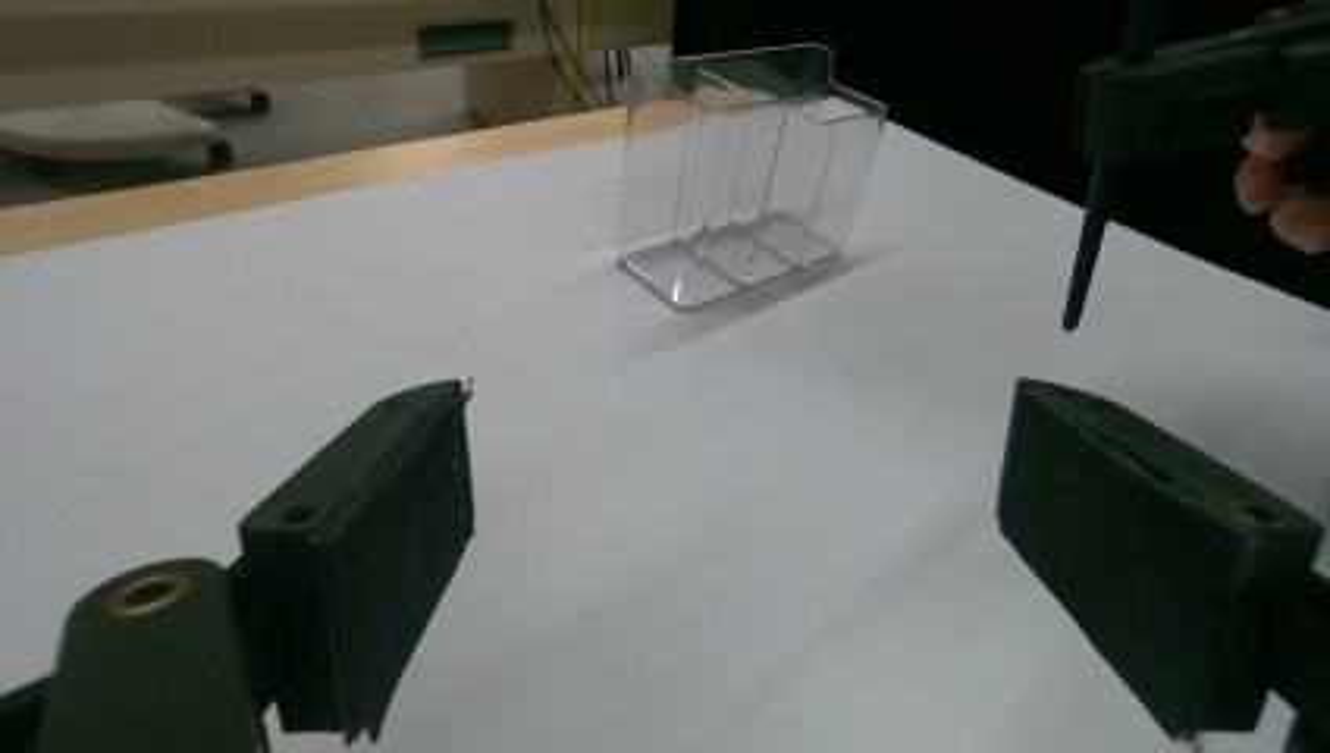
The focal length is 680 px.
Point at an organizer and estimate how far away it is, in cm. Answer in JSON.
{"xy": [748, 174], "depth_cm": 29.9}
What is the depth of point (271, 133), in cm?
166.7
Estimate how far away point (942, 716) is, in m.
0.194
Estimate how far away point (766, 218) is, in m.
0.326
